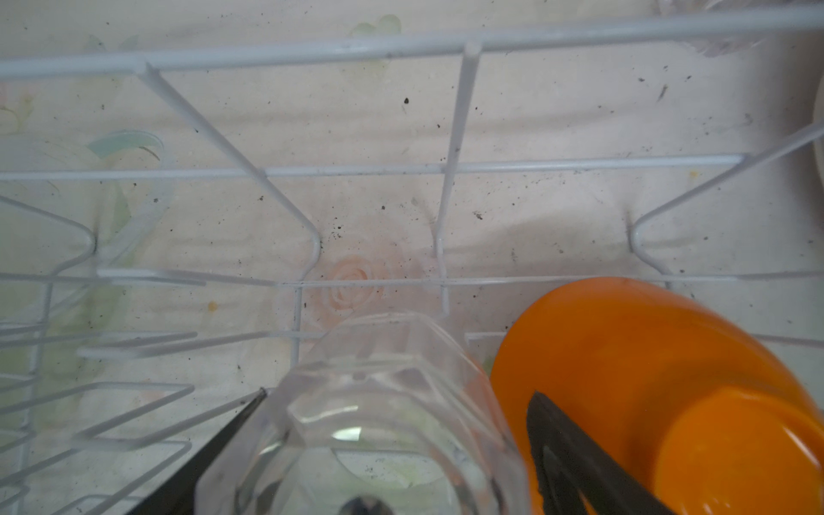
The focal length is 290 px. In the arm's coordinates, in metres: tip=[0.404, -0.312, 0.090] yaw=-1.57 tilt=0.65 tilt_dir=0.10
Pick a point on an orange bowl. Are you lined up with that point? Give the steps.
Orange bowl: pixel (696, 410)
Where the gripper would land if lowered vertically: (408, 366)
Offset right in the image ≈ 0.087 m
Offset up in the image ≈ 0.005 m, ignoring height (the point only appears below the landing spot because of the viewpoint)
Image right, in the arm's axes = (cos(yaw), sin(yaw)) = (cos(-1.57), sin(-1.57)) = (0.001, -1.000)
Image up, in the arm's axes = (-sin(yaw), cos(yaw)) = (1.000, 0.001)
Move = offset right · image right + offset up · image up = 0.087 · (0.001, -1.000) + 0.005 · (1.000, 0.001) = (0.005, -0.087) m
New position = tip + move = (0.404, -0.312) + (0.005, -0.087) = (0.409, -0.399) m
Distance to move = √(0.005² + (-0.087)²) = 0.087 m
Lined up (within 0.02 m)? 0.087 ≥ 0.02, so no
